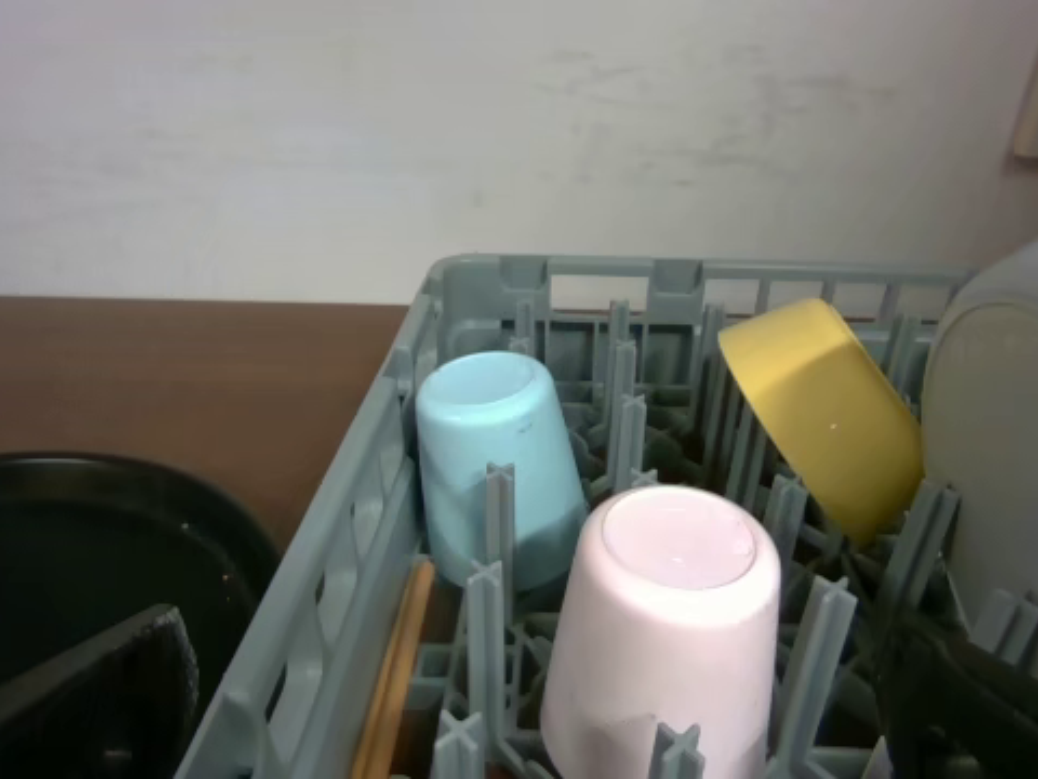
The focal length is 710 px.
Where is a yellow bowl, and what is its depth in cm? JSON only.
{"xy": [829, 410], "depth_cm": 27.7}
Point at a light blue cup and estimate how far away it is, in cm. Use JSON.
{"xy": [489, 414], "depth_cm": 26.8}
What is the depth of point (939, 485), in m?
0.262
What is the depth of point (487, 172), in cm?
57.0
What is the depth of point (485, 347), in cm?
45.5
